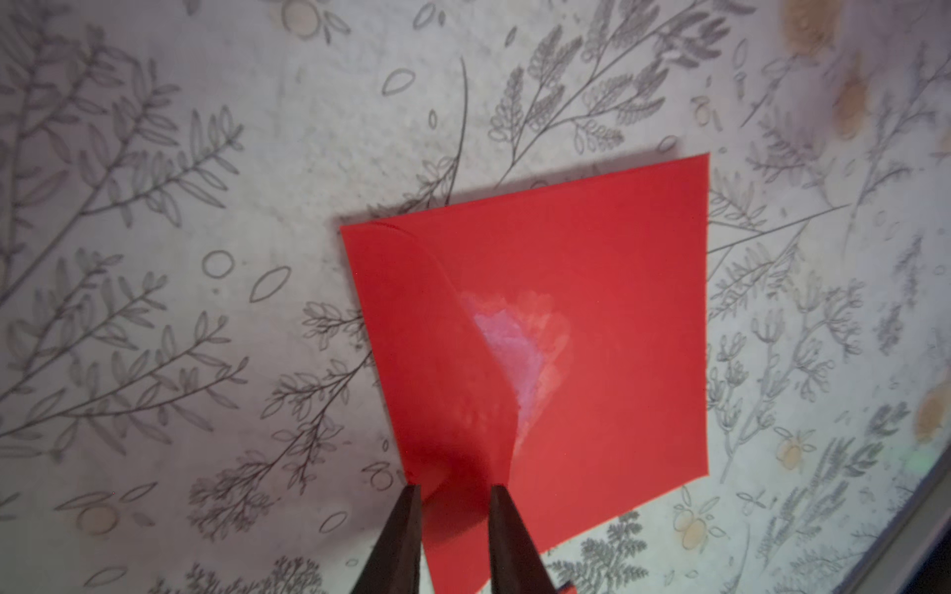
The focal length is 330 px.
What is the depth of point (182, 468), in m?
0.079
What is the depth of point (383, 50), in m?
0.075
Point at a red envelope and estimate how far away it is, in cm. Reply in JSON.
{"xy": [533, 300], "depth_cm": 9.2}
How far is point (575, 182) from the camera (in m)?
0.093
